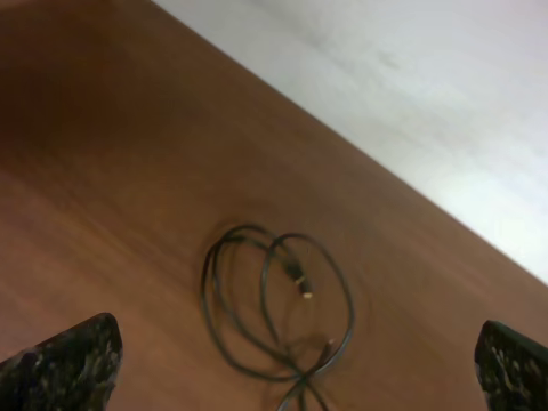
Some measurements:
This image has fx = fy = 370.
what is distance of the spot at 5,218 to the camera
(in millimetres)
427 millimetres

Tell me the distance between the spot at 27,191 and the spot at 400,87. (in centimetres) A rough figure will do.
54 centimetres

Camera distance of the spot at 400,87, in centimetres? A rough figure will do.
59 centimetres

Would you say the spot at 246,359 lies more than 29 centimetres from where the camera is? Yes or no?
yes

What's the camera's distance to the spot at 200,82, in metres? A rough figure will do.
0.65 metres

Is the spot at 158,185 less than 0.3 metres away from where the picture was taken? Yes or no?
no

